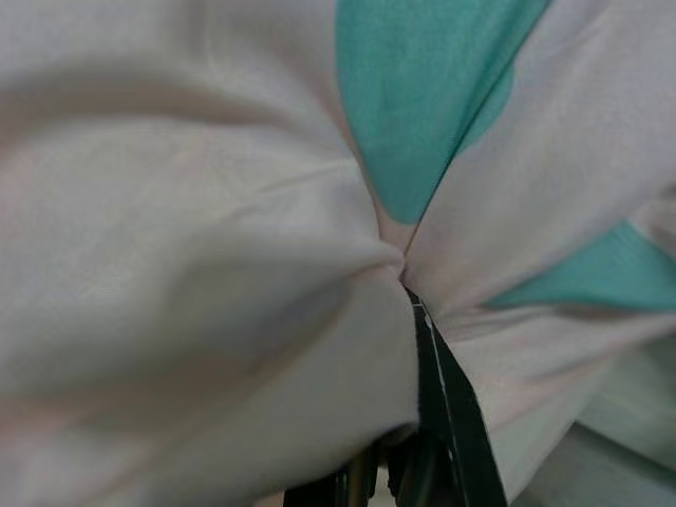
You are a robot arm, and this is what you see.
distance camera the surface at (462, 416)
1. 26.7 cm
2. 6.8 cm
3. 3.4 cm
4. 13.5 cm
2
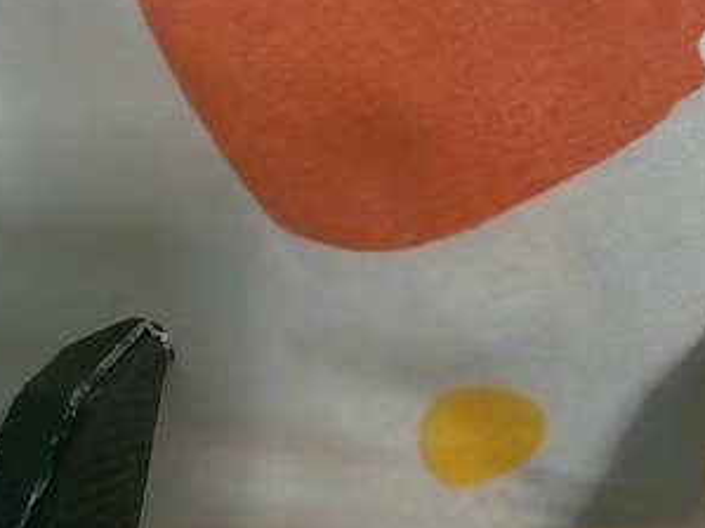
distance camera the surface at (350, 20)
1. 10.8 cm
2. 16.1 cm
1
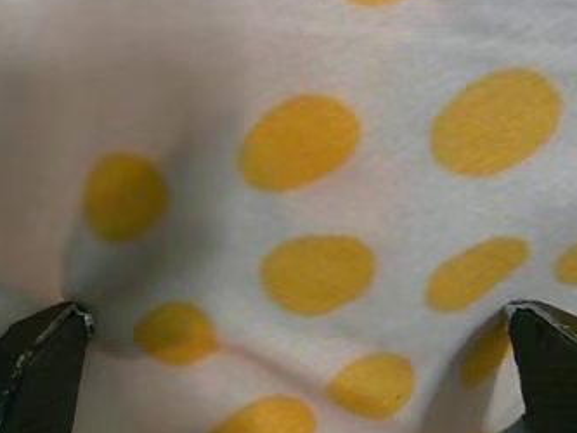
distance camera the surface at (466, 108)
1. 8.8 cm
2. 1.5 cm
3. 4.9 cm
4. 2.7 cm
1
